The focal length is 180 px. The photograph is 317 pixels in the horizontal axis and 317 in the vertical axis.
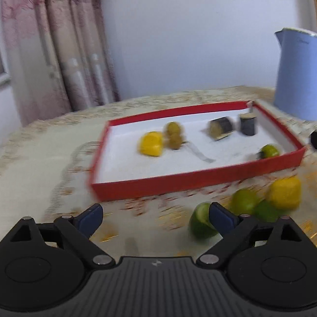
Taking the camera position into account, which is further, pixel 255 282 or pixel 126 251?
pixel 126 251

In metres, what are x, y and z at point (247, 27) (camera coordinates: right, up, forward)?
(0.504, 0.740, 0.738)

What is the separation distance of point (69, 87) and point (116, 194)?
0.765m

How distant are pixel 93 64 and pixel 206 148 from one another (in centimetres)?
91.6

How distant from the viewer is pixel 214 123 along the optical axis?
293mm

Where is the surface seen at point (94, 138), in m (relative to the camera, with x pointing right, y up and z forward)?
(-0.139, 0.043, 0.376)

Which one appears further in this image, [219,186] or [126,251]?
[219,186]

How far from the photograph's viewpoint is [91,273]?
5.3 centimetres

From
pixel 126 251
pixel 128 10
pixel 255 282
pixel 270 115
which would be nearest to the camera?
pixel 255 282

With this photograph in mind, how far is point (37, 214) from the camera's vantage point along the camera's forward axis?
222 millimetres

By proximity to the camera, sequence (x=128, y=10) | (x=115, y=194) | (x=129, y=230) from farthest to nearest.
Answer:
(x=128, y=10), (x=115, y=194), (x=129, y=230)

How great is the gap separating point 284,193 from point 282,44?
394 millimetres

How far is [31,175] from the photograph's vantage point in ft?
0.993

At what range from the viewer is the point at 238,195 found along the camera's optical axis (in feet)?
0.580

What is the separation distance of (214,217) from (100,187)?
5.69 inches

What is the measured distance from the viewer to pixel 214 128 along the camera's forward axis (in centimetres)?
29.9

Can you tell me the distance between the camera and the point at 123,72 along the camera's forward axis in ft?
3.794

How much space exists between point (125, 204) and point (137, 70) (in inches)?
43.80

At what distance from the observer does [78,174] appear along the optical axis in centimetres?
28.5

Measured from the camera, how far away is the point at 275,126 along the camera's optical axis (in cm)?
28.3

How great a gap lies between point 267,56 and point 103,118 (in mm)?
989

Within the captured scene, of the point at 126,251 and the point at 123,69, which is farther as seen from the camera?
the point at 123,69

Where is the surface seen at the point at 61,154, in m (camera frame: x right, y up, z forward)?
(-0.204, 0.009, 0.346)
